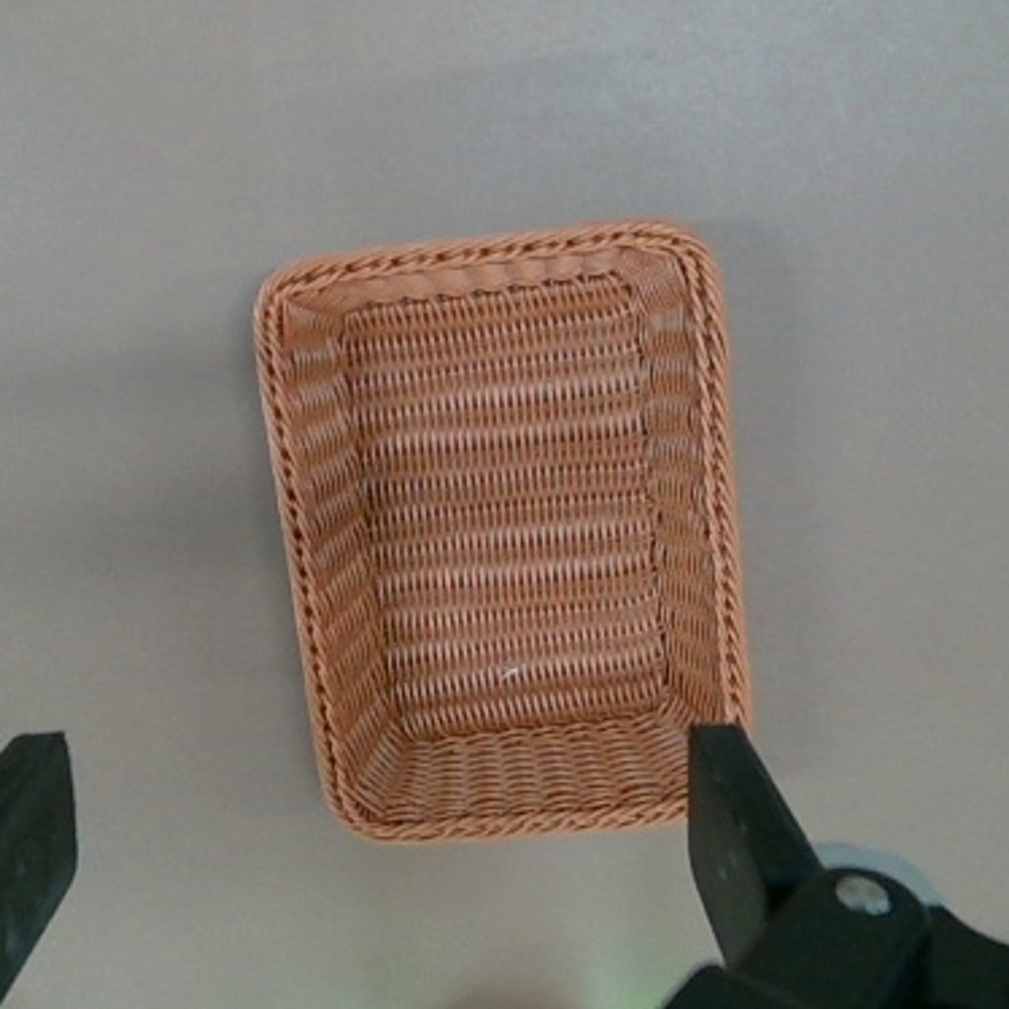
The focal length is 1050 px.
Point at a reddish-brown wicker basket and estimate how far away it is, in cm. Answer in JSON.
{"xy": [503, 441], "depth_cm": 61.0}
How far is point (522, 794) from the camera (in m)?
0.61
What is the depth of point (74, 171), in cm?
60.4
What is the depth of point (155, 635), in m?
0.65
